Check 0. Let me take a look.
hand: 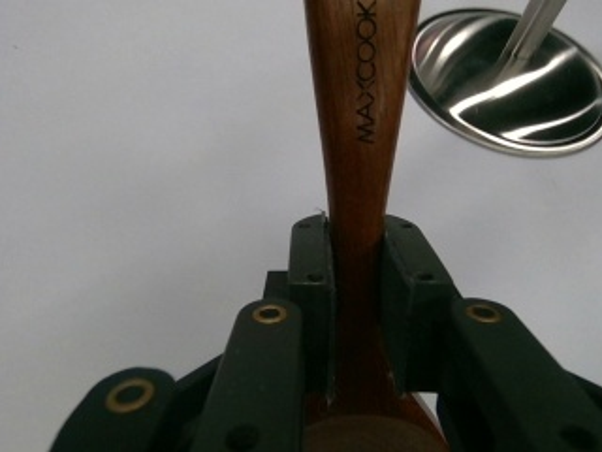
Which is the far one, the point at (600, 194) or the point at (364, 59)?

point at (600, 194)

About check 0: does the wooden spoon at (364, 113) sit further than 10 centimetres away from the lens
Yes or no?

no

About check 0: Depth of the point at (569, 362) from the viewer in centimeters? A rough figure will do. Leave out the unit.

18

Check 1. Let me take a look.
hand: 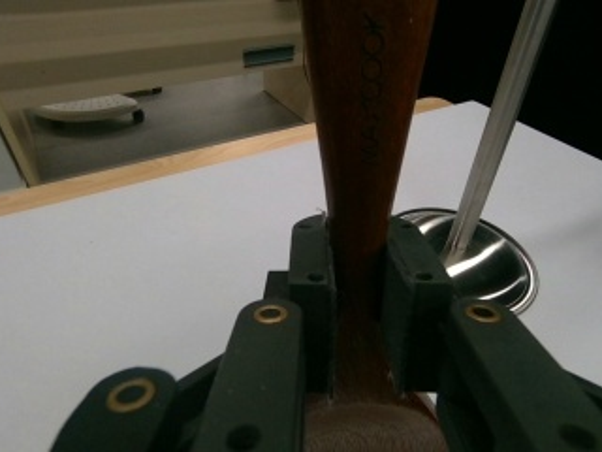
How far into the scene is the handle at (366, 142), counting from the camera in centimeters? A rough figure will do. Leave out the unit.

8

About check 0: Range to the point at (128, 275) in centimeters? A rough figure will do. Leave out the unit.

19

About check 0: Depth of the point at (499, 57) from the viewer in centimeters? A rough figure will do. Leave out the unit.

27

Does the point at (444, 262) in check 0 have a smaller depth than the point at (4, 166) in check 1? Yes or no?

yes

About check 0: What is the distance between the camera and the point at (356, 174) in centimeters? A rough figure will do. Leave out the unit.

8

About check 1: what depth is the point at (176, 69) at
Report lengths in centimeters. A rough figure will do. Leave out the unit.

137

